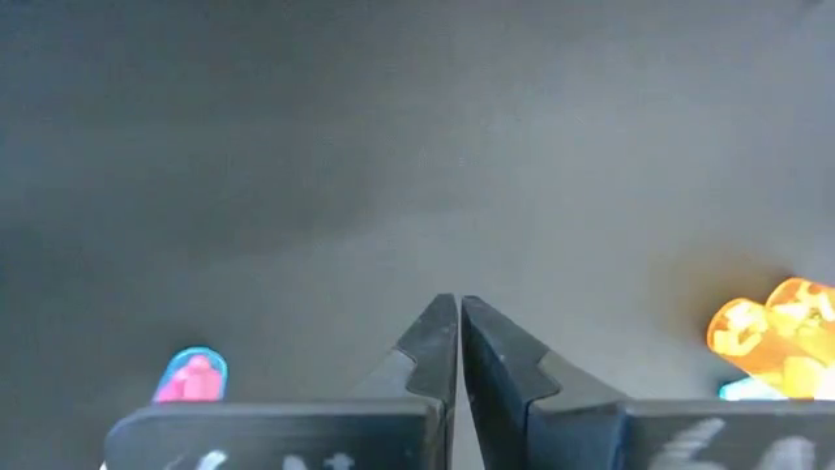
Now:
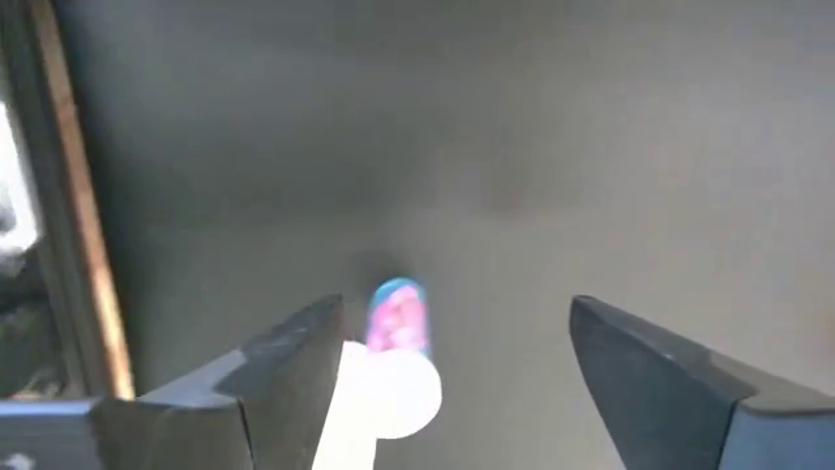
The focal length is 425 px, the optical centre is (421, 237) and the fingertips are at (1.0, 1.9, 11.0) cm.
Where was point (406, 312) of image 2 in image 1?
[190, 386]
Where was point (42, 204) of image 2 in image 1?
out of view
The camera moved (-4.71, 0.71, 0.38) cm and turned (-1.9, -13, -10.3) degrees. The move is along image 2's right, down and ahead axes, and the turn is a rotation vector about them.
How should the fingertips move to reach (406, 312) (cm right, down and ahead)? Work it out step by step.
Same point in image 1: (190, 386)
Lens distortion: small
With the camera's turn undone = (190, 386) rotated by (1.9, 13, 10.3) degrees = (285, 326)
Parallax in x = 285 − 406 = -121 px
Pixels from centre = 285 − 421 = -136 px
Depth = (focal length × move right − pixels from centre × move ahead) / parallax = (425 × (-4.71) − (-136) × 0.38) / (-121) = (-2001.75 − (-51.68)) / (-121) = -1950.07 / (-121) = 16.1 cm
Right of the camera = (x − centre x) × depth / focal length = (406 − 421) × 16.1 / 425 = -0.6 cm
Down from the camera = (y − centre y) × depth / focal length = (312 − 237) × 16.1 / 425 = 2.8 cm
From the fingertips = (right, down, depth) − fingertips = (-0.6, 2.8, 16.1) − (1.0, 1.9, 11.0) = (-1.6, 0.9, 5.1) cm
Would the fingertips close on that exact spot? no
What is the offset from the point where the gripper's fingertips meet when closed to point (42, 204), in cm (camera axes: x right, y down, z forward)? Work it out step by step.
Same point in image 1: out of view, so can't triangulate
Estimated depth ≈ 15.0 cm
Right of the camera ≈ -13.6 cm
Down from the camera ≈ -1.2 cm
From the fingertips = (right, down, depth) − fingertips = (-13.6, -1.2, 15.0) − (1.0, 1.9, 11.0) = (-14.6, -3.1, 4.0) cm
Would the fingertips close on that exact spot? no
